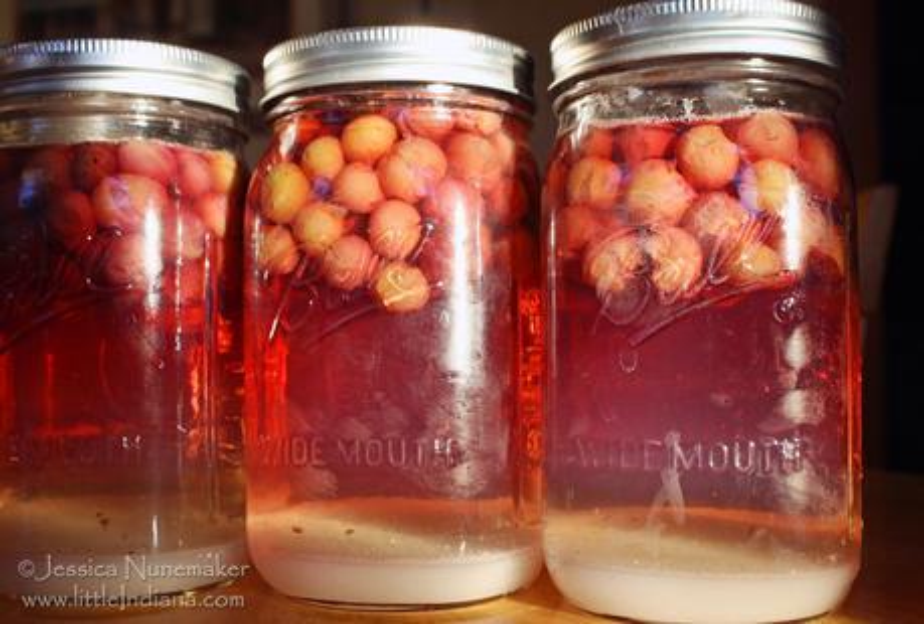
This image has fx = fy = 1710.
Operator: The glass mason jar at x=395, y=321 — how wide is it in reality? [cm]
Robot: 9.3cm.
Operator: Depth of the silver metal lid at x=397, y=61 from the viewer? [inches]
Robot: 21.6in.
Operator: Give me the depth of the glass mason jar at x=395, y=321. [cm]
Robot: 54.1cm.
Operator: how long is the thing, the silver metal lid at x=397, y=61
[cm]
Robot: 8.6cm.
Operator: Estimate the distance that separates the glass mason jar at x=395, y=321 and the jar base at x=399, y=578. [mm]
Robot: 81mm.
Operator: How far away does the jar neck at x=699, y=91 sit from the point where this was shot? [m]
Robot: 0.528m.
